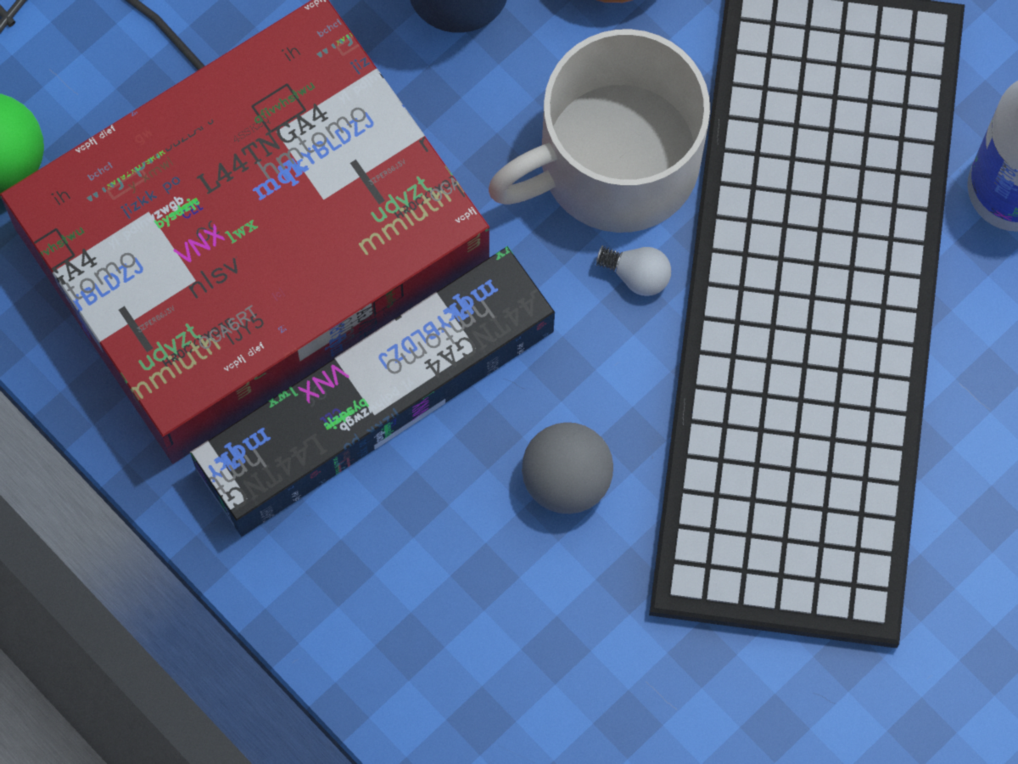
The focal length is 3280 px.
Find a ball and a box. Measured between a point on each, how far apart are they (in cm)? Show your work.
Ball: pixel (567, 468), depth ~ 168.6 cm
Box: pixel (373, 390), depth ~ 170.5 cm
Difference in the image plane ~ 10.8 cm
Depth difference = 170.5 - 168.6 = 1.9 cm
Distance = sqrt(difference in the image plane**2 + depth difference**2) = sqrt(10.8**2 + 1.9**2) = 11.0 cm
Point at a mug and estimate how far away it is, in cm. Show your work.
Pixel: (617, 133)
Opposite edges: (582, 222), (633, 30)
Span in pixels = sqrt((633 - 582)**2 + (222 - 30)**2) = 199 px
Real span ~ 10.9 cm
Distance from the camera = focal length * real span / span in pixels = 3280 * 10.9 / 199 = 179.7 cm
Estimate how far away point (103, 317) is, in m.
1.694
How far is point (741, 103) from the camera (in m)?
1.772
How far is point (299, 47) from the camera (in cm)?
173.4
